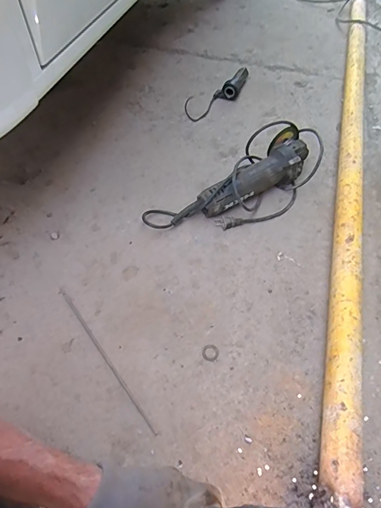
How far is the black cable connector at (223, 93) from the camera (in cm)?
103.9
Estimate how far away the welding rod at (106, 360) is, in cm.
59.0
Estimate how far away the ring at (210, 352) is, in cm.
58.7
